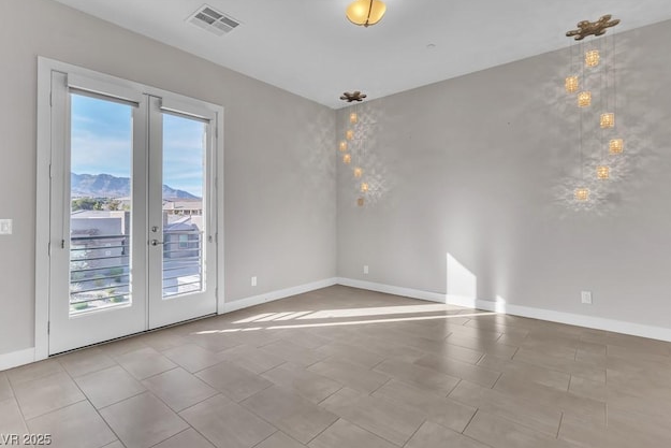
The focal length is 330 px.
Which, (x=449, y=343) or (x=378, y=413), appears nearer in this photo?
(x=378, y=413)

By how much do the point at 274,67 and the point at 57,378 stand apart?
392cm

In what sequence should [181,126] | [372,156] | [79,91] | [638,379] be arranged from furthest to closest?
[372,156]
[181,126]
[79,91]
[638,379]

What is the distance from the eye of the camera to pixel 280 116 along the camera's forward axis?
16.4 feet

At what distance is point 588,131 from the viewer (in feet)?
12.1

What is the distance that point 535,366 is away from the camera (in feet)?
9.14

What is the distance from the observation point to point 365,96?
17.1 feet

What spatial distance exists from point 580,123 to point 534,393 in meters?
3.04

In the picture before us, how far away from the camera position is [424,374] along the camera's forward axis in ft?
8.74

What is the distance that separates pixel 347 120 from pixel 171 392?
4858mm

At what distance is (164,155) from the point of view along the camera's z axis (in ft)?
12.2

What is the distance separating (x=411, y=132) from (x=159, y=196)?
143 inches

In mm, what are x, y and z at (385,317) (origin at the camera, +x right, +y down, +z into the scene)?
(637, 1183, 4180)

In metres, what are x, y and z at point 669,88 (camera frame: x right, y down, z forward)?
(3.33, -1.35, 3.30)

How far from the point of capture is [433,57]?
4031 mm

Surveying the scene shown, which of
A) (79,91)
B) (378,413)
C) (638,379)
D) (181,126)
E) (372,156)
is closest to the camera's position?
(378,413)

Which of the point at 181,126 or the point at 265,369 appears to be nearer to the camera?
the point at 265,369

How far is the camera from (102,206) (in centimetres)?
323

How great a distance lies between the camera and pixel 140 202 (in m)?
3.50

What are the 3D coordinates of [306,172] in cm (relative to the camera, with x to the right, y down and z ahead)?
(-49, -86, 547)

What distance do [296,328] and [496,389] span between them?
211 centimetres

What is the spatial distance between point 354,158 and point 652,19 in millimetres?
3877
